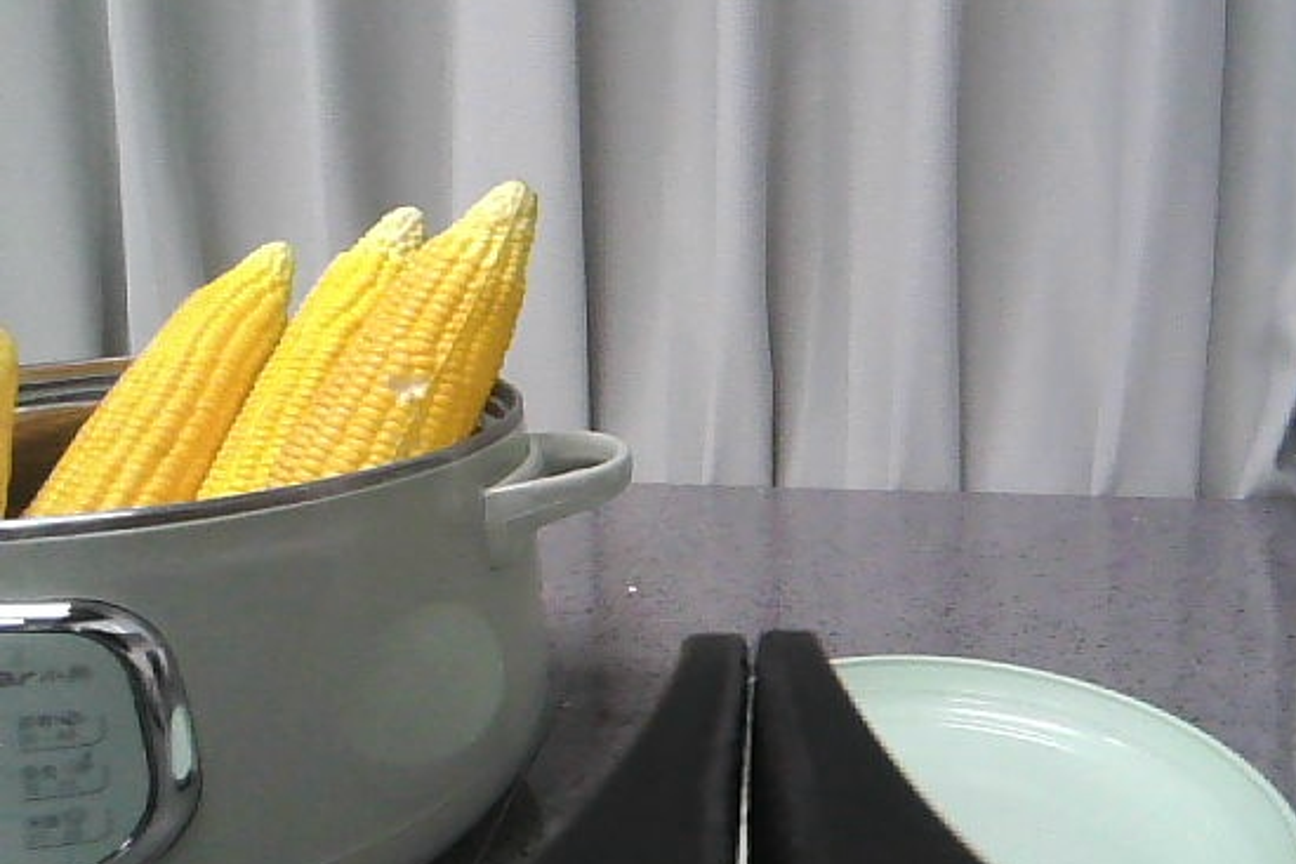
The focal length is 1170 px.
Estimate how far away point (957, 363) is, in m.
0.789
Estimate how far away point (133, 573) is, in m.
0.272
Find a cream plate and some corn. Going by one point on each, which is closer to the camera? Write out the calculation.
Cream plate: pixel (1165, 853), depth ≈ 36.1 cm
Corn: pixel (144, 450), depth ≈ 40.5 cm
Depths: 36.1 < 40.5
Closer to the camera: cream plate
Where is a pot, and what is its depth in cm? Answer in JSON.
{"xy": [269, 693], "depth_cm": 29.1}
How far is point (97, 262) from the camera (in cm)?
82.8
